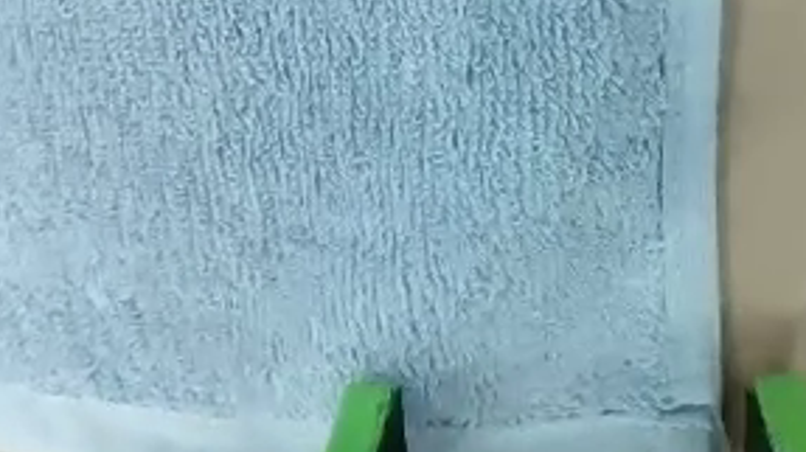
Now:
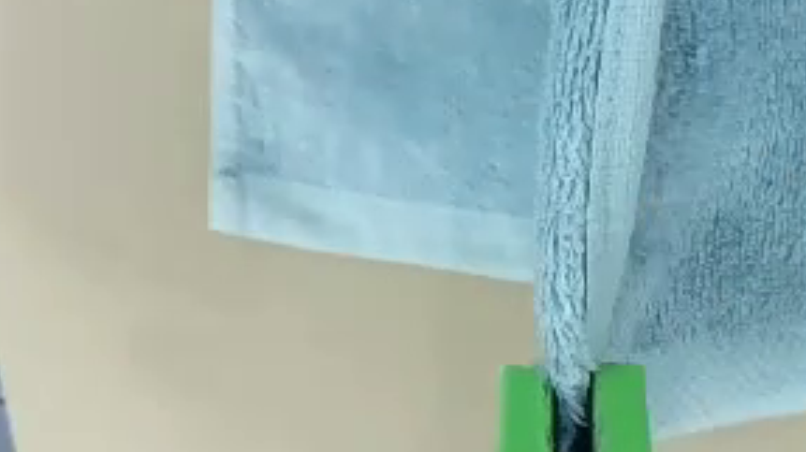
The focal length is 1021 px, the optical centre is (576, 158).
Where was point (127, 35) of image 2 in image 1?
out of view
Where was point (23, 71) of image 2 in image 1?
out of view
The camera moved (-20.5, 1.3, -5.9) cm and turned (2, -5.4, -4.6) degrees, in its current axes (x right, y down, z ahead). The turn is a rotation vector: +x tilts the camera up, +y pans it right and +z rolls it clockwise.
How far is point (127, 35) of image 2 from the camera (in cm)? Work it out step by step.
In image 1: out of view, so can't triangulate
Depth by eye ≈ 25.8 cm
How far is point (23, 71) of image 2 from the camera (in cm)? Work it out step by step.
In image 1: out of view, so can't triangulate
Depth by eye ≈ 26.8 cm
